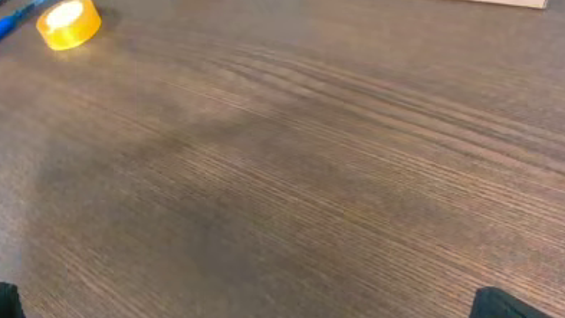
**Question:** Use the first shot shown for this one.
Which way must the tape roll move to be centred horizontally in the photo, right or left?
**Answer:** right

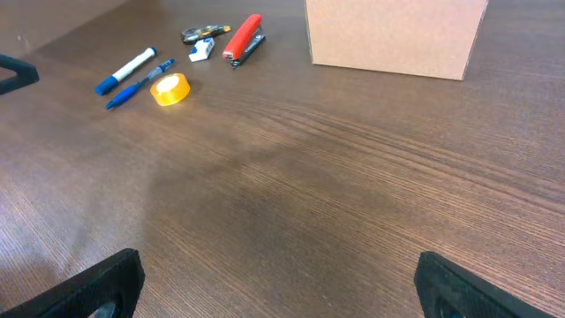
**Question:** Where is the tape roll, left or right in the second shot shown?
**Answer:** left

